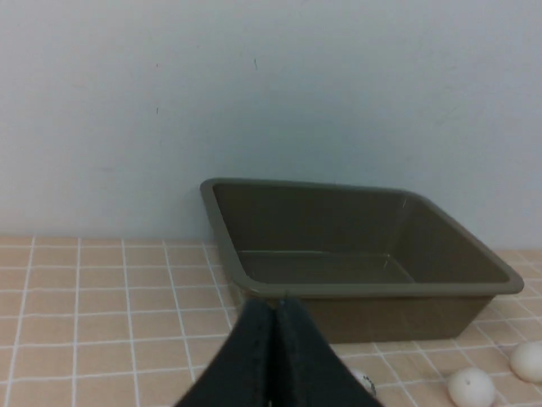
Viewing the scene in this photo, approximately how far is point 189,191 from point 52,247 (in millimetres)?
165

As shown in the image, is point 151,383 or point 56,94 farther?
point 56,94

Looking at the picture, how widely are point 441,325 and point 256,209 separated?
24.4 cm

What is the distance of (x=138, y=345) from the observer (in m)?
0.454

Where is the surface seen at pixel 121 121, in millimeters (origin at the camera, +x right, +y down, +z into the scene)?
(-162, -89, 551)

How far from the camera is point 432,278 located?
612 millimetres

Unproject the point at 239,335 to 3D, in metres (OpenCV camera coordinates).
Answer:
(-0.006, 0.025, 0.096)

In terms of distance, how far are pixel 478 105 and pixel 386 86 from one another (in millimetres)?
134

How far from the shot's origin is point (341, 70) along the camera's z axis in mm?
587

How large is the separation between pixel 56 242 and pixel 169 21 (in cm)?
27.2

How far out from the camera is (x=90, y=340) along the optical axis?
448 millimetres

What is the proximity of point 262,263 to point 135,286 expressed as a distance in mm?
160

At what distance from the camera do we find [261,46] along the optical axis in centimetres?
55.1

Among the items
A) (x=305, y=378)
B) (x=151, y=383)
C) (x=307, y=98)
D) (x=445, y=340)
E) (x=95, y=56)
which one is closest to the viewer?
(x=305, y=378)

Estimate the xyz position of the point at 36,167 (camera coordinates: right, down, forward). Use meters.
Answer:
(-0.253, -0.039, 0.551)

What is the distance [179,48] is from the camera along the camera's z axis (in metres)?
0.530

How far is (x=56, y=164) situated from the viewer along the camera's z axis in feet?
1.821

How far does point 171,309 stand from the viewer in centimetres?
50.6

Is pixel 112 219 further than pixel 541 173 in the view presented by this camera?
No

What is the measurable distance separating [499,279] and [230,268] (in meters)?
0.285

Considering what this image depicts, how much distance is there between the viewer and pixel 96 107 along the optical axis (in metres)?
0.537

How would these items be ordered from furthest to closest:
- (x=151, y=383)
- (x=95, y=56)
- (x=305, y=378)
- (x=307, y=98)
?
(x=307, y=98), (x=95, y=56), (x=151, y=383), (x=305, y=378)

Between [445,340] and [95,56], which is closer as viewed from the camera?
[95,56]
